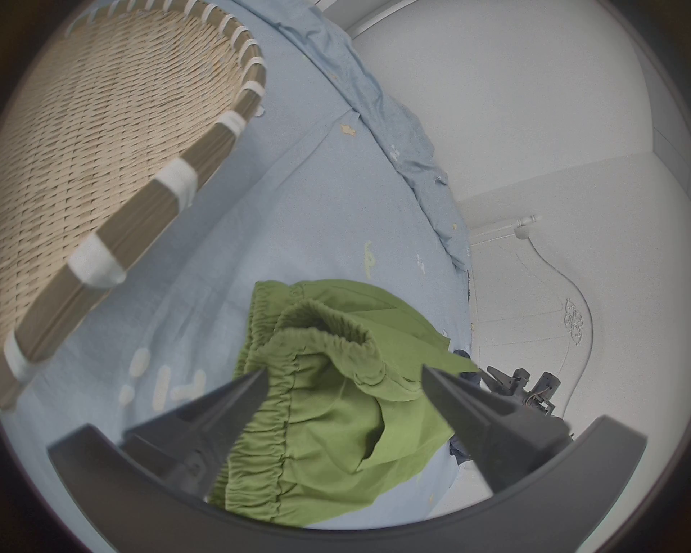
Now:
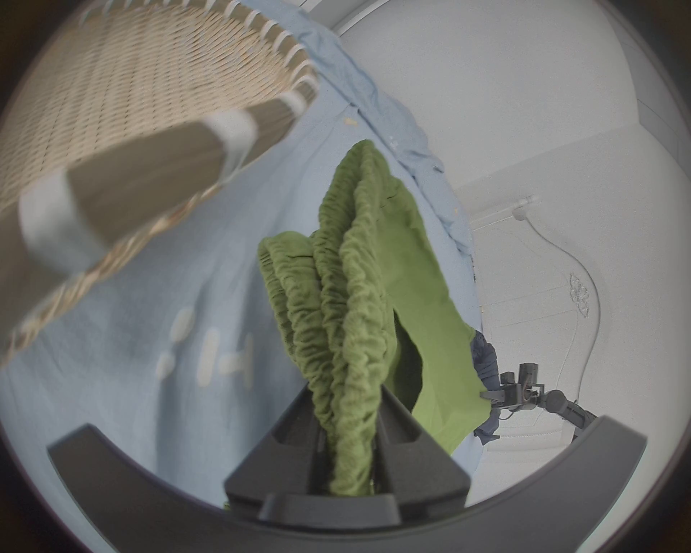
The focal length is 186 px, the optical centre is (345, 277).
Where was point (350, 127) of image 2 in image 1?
[347, 137]
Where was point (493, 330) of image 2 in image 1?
[483, 349]
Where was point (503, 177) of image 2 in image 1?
[509, 193]
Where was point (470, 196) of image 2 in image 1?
[474, 209]
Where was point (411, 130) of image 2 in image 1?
[417, 139]
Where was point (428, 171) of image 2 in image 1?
[430, 184]
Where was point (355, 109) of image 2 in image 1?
[357, 115]
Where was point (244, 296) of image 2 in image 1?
[193, 337]
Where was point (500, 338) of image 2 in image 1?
[489, 358]
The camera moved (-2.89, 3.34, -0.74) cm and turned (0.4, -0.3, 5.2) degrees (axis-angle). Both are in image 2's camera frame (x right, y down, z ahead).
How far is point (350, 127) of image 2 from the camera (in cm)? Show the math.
In image 1: (347, 137)
Lens distortion: too large to triangulate
Estimated depth ≈ 27.9 cm
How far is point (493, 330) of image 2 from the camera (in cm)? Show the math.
In image 1: (483, 349)
Lens distortion: too large to triangulate
Estimated depth ≈ 78.1 cm
